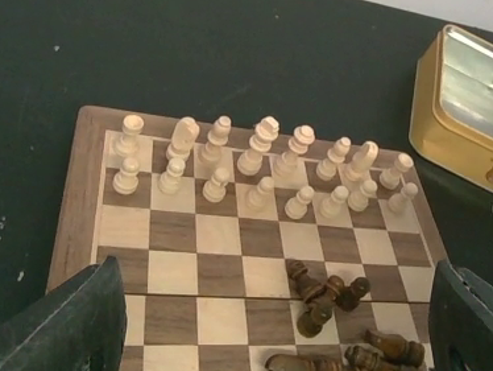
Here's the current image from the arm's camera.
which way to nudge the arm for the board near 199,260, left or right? Left
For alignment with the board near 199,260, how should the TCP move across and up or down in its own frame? Left by 5.2 cm, down by 15.4 cm
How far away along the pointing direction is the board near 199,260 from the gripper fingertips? 18.5 cm
